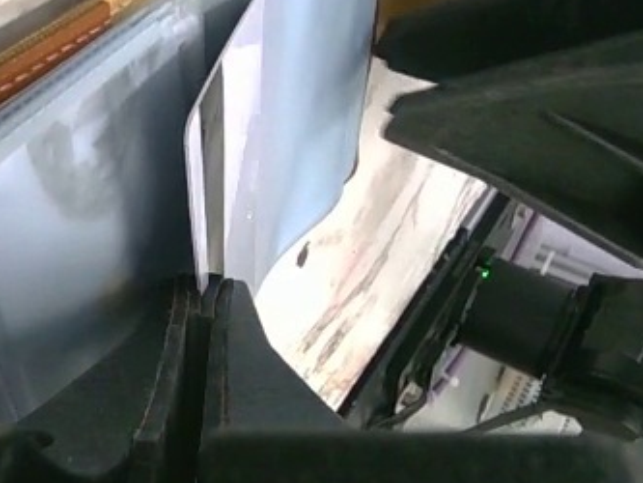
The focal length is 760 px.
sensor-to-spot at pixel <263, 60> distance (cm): 16
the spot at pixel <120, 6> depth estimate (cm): 11
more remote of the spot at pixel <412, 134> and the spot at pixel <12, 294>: spot at pixel <412, 134>
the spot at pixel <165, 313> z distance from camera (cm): 12
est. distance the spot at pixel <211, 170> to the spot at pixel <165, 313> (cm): 3
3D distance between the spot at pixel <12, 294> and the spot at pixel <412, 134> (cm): 11
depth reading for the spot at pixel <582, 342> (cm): 45
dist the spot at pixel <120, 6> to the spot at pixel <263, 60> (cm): 5
